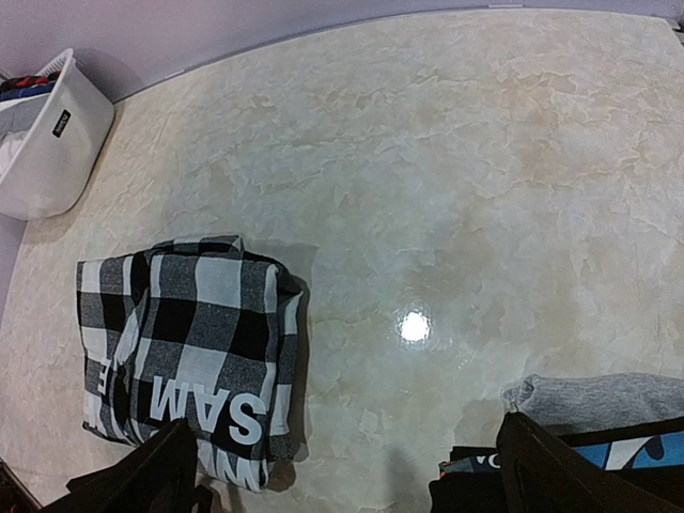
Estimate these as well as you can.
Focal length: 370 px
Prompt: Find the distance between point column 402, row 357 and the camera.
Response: Looking through the camera, point column 402, row 357 is about 25.3 cm away.

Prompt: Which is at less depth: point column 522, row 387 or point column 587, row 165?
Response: Out of point column 522, row 387 and point column 587, row 165, closest to the camera is point column 522, row 387.

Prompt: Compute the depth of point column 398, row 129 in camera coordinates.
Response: From where the picture was taken, point column 398, row 129 is about 31.9 cm away.

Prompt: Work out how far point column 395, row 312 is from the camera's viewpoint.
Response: The distance between the lens and point column 395, row 312 is 26.6 cm.

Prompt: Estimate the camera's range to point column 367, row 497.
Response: Point column 367, row 497 appears at a camera distance of 22.6 cm.

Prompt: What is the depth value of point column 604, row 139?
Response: Point column 604, row 139 is at a depth of 25.0 cm.

